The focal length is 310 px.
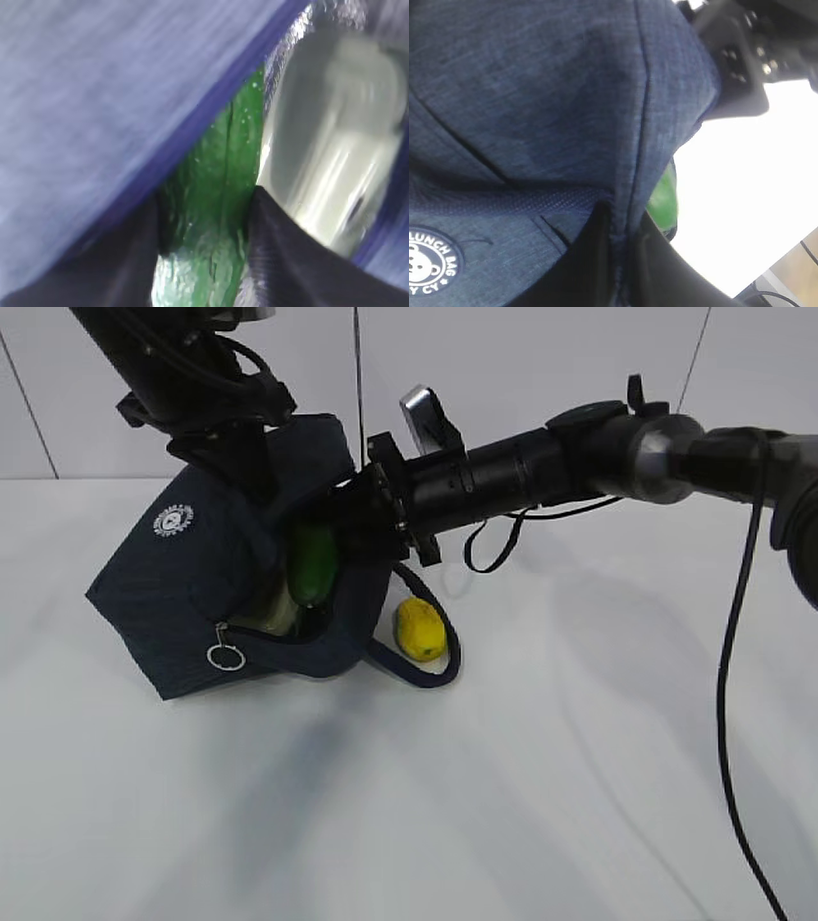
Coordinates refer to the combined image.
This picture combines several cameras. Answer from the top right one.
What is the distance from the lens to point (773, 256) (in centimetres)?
39.2

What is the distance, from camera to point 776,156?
382 mm

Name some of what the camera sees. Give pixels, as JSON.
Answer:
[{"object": "round white logo", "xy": [428, 261]}]

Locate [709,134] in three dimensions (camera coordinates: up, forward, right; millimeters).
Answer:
(10, 354, 108)

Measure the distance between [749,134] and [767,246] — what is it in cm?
14.2

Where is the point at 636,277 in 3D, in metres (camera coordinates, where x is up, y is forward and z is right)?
(-0.032, 0.075, 0.005)

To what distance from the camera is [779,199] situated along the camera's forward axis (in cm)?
38.9

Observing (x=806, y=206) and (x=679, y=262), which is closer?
(x=679, y=262)

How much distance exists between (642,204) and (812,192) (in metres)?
0.39

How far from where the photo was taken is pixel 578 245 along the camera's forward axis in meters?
0.09

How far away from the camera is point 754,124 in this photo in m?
0.37

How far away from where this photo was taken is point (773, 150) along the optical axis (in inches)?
14.96

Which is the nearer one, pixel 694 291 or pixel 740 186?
pixel 694 291

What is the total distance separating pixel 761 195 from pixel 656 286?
14.04 inches

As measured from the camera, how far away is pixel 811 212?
40.4cm

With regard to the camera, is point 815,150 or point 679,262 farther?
point 815,150

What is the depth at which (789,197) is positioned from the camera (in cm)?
39.3
